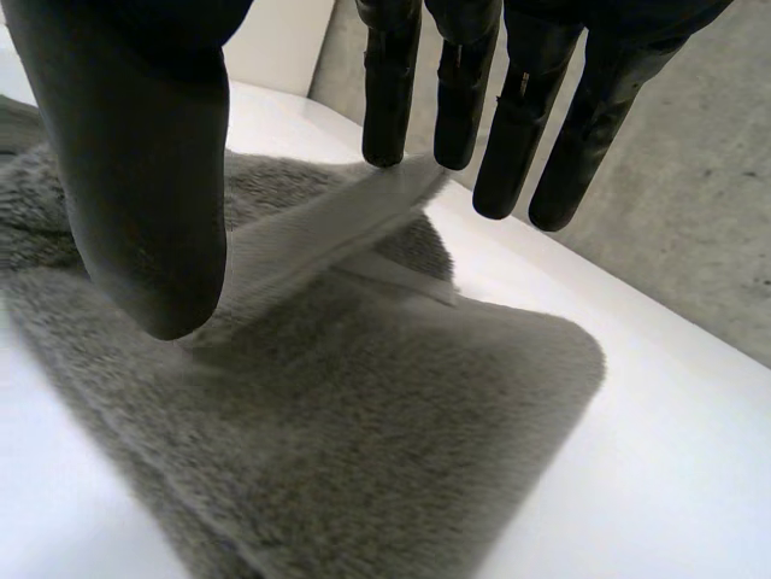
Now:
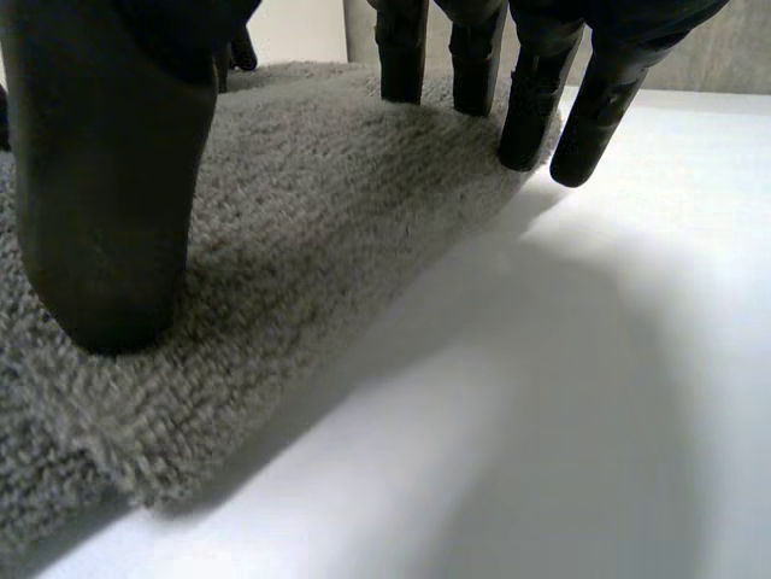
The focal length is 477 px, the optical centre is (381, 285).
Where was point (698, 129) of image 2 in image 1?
[529, 279]
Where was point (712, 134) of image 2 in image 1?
[534, 289]
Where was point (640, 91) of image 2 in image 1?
[521, 224]
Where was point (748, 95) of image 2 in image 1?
[592, 266]
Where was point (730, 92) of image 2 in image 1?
[584, 256]
